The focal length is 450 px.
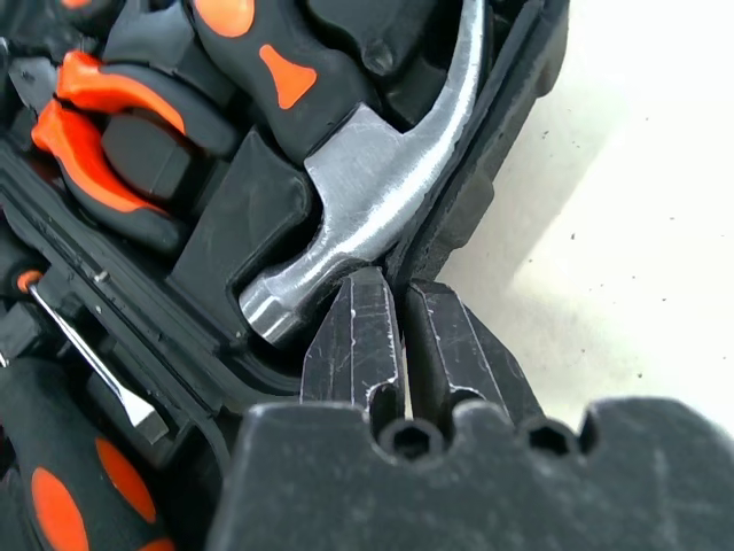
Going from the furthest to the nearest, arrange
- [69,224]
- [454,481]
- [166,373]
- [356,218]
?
[69,224]
[166,373]
[356,218]
[454,481]

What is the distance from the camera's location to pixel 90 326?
0.163 meters

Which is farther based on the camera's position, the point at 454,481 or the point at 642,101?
the point at 642,101

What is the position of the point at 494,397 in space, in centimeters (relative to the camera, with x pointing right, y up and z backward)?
(1.7, -1.7, -6.1)

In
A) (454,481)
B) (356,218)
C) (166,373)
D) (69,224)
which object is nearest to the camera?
(454,481)

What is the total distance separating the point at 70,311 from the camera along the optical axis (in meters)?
0.170

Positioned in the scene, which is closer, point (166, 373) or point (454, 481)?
point (454, 481)

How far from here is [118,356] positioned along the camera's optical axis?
0.492ft

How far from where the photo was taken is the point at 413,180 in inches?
4.07

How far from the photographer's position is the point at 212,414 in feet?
0.410

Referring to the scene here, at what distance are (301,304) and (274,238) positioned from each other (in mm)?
20

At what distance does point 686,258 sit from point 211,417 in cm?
13.1

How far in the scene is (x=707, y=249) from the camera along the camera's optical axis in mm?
113

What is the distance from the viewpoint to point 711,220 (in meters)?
0.115

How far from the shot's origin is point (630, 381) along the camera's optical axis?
11.2 centimetres

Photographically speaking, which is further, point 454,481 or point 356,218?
point 356,218

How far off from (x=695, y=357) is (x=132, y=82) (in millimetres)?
184

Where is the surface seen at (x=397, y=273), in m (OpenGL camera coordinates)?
(0.007, 0.000, -0.101)

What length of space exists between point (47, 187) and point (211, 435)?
0.127 metres

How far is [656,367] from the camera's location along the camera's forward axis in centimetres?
11.1

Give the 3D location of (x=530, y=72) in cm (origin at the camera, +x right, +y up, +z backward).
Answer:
(3.4, 4.1, -9.4)

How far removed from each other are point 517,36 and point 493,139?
0.022 meters

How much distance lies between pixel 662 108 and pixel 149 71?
158mm
